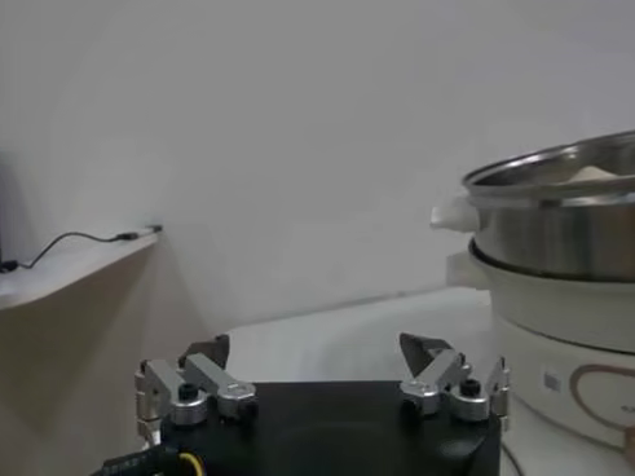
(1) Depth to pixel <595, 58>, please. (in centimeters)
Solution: 67.0 cm.
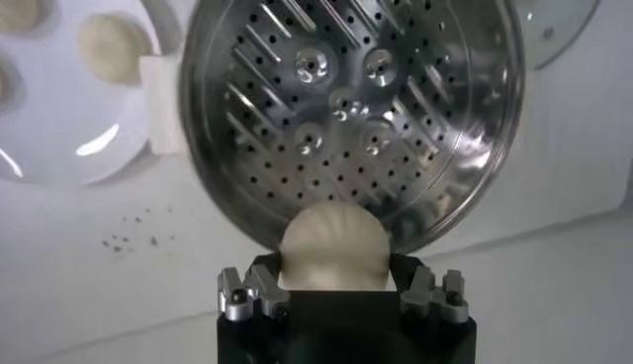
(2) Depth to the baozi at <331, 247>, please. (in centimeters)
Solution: 22.7 cm.
